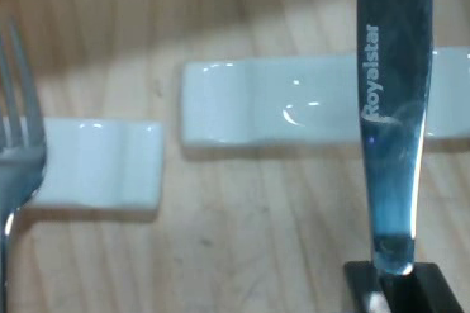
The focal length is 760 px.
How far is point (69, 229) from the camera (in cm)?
29.1
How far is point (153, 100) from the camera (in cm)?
29.7
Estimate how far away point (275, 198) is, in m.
0.286
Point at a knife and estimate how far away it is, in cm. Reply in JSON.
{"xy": [395, 37], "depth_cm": 17.0}
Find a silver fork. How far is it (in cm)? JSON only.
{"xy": [6, 151], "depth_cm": 28.5}
